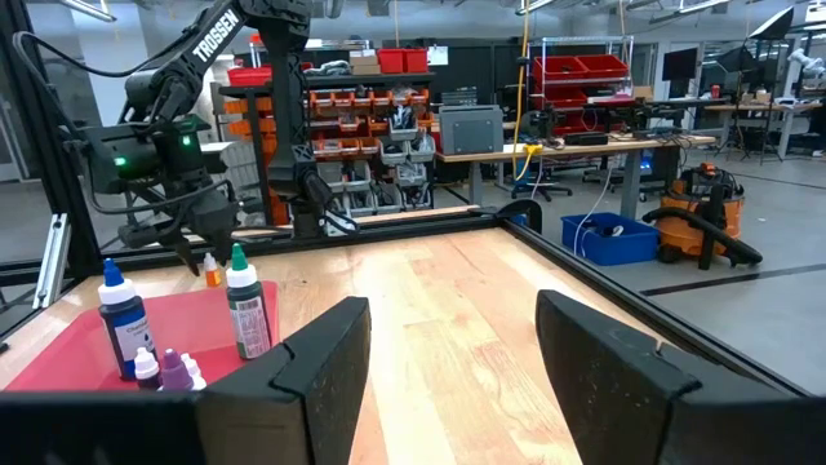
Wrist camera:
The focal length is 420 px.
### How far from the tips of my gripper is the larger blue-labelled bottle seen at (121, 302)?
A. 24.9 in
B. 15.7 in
B.

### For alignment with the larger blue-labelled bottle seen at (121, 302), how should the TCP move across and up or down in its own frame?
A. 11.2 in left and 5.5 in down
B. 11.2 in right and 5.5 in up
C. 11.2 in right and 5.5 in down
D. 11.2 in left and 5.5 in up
A.

